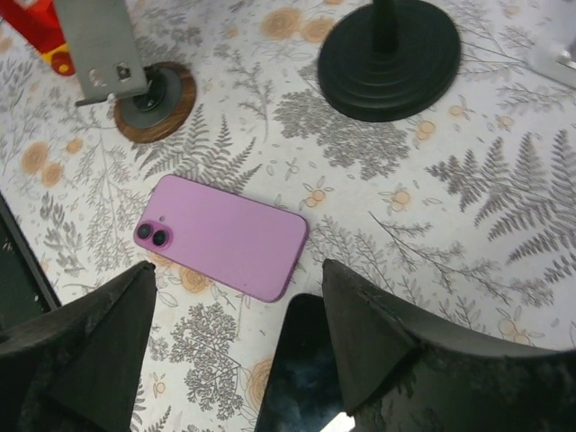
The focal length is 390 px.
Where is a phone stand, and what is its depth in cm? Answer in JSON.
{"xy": [391, 49], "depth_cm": 30.3}
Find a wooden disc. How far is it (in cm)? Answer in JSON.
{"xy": [153, 134], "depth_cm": 37.8}
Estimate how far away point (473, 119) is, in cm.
28.5
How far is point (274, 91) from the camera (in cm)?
35.4
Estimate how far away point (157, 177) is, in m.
0.368
